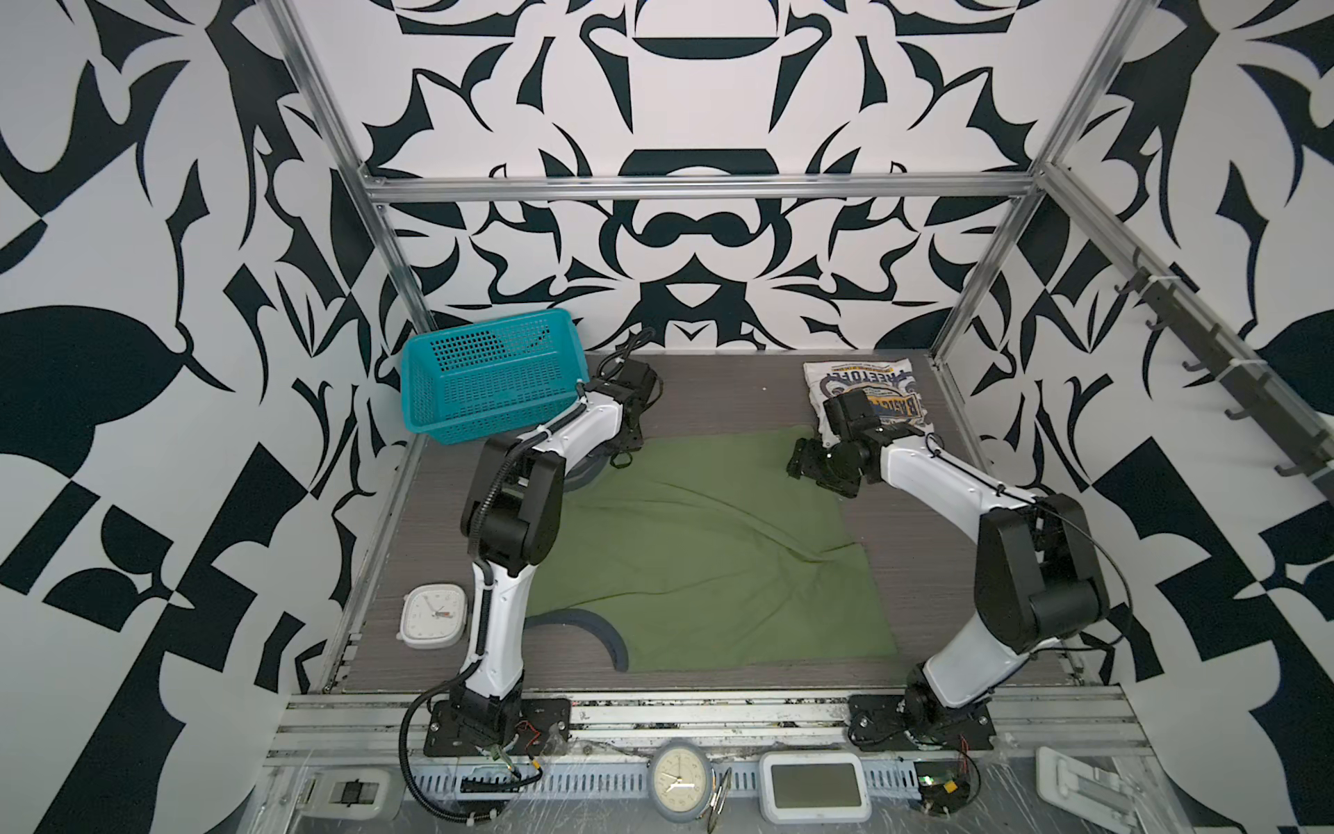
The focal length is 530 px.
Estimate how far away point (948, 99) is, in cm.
85.9
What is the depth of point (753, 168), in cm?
95.9
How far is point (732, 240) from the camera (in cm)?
106.8
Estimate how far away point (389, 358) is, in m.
1.072
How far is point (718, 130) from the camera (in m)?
0.895
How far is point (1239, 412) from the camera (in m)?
0.586
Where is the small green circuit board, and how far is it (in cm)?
(948, 782), 71.4 cm
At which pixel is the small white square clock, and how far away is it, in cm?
(433, 616), 82.4 cm
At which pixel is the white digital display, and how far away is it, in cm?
(815, 788), 67.0 cm
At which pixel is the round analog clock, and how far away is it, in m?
(679, 772), 0.680 m
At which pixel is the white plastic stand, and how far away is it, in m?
(1073, 784), 0.689 m
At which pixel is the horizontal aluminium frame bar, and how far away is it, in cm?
(784, 187), 94.5 cm
